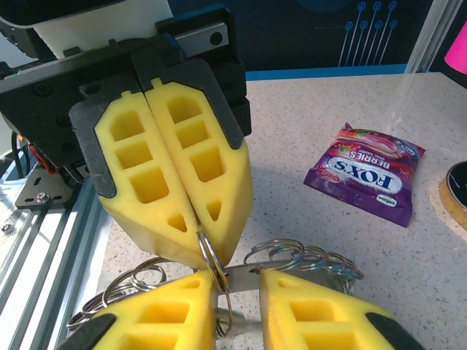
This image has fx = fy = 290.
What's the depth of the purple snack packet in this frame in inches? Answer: 15.2 inches.
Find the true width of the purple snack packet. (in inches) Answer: 4.6 inches.
